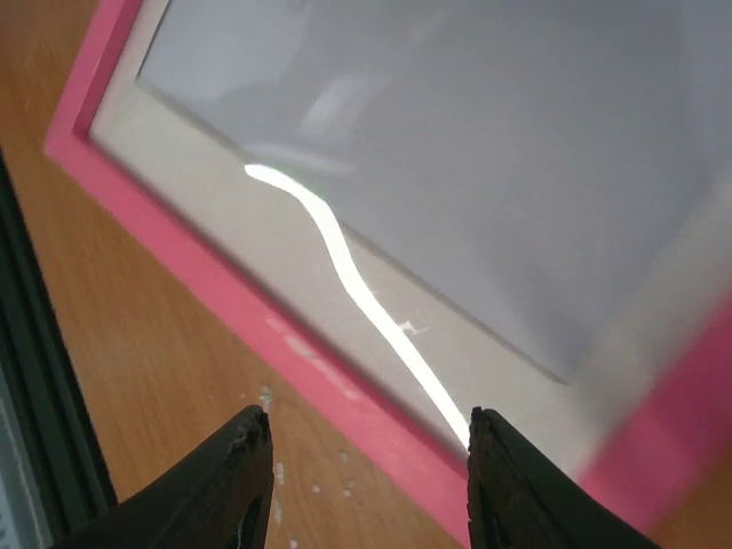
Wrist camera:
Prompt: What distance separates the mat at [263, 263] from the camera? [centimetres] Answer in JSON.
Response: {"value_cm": 20.8}

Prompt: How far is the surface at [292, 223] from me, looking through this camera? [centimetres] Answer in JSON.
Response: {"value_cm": 20.3}

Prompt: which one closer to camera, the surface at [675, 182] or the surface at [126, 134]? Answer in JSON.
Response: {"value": "surface at [675, 182]"}

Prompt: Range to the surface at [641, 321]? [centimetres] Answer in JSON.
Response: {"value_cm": 14.7}

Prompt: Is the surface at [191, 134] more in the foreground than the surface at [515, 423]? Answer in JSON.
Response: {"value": false}

